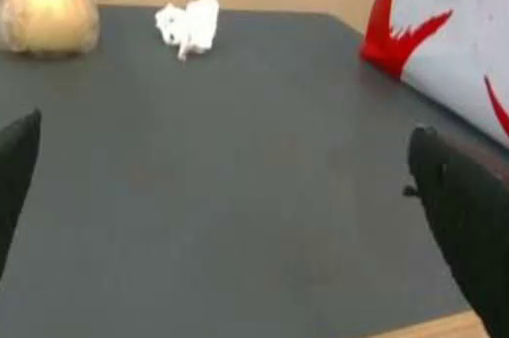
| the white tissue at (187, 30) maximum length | 5.4 centimeters |
